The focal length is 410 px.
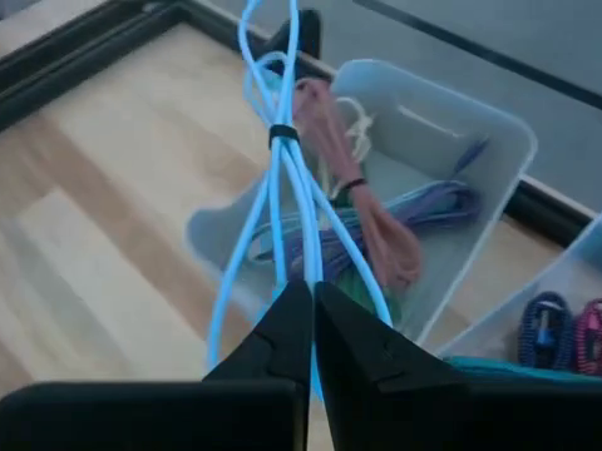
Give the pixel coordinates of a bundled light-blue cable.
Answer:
(276, 160)

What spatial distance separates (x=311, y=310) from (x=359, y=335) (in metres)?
0.016

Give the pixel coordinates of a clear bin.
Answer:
(435, 188)

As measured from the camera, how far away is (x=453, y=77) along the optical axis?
1.692m

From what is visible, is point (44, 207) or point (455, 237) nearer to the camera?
point (455, 237)

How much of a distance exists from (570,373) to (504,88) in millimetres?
1693

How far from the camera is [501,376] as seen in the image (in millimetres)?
216

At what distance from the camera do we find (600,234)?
23.5 centimetres

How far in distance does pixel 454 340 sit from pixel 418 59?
173.0 centimetres

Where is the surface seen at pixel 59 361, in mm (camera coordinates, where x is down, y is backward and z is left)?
(91, -262, 162)

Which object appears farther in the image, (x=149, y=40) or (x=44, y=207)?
(x=149, y=40)

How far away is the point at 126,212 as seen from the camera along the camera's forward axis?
1.062ft

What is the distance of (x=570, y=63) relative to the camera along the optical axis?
1.721 metres

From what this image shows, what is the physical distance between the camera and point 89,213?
0.323 meters

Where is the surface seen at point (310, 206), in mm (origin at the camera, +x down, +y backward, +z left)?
(-6, -121, -3)

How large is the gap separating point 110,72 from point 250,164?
202 mm

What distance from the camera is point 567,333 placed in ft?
0.800

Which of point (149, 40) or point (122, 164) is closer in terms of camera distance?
point (122, 164)

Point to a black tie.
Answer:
(279, 130)

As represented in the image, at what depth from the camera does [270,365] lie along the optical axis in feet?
0.207
